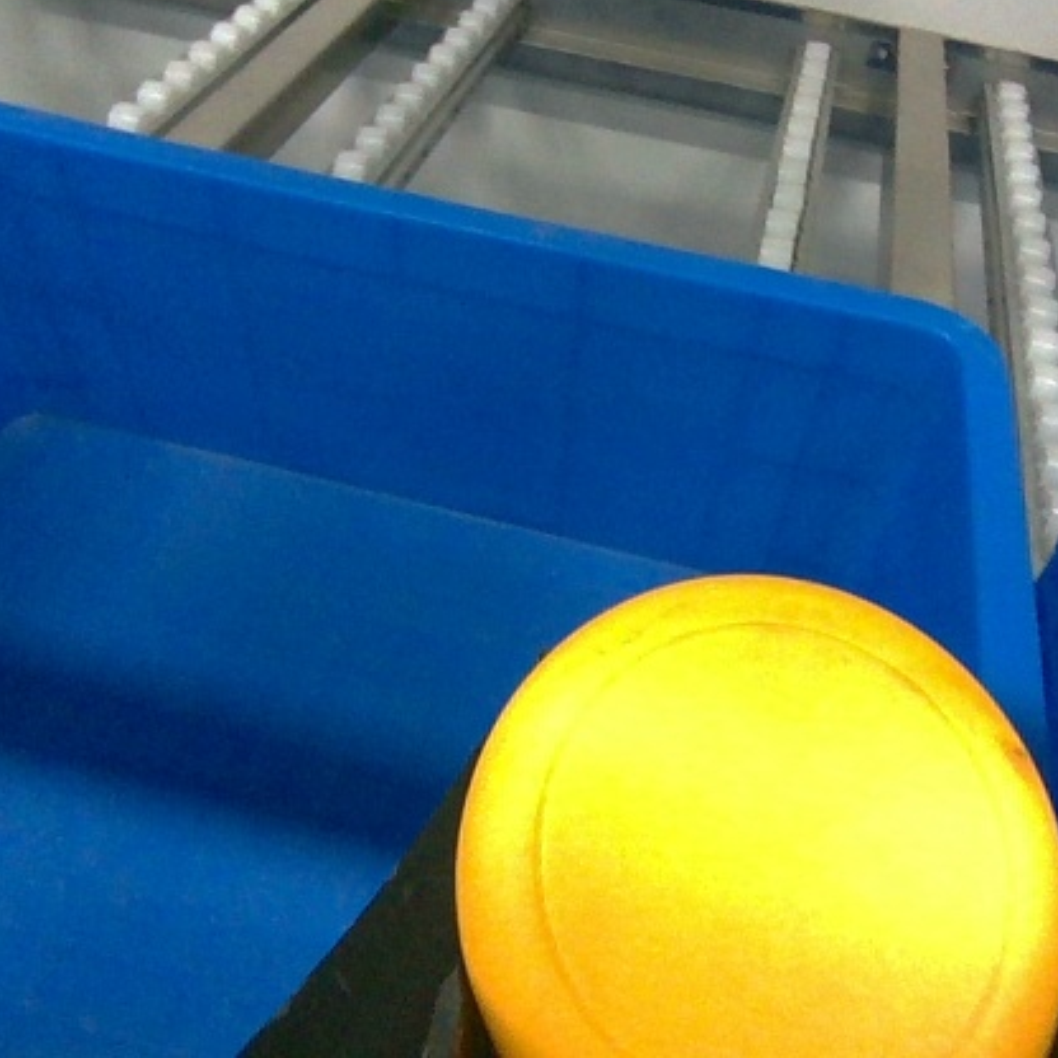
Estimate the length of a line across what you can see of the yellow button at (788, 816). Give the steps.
True span: about 4.0 cm
Endpoints: (461, 816), (1054, 816)
Apparent span = 1054 - 461 = 593 px
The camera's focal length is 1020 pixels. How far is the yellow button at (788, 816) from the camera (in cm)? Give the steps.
Depth = focal length * true span / apparent span = 1020 * 4.0 / 593 = 6.9 cm
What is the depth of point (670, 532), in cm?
43.2
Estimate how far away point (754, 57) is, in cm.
91.5
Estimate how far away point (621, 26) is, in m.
0.924
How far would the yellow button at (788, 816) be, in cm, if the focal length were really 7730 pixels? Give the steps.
Depth = focal length * true span / apparent span = 7730 * 4.0 / 593 = 52.1 cm
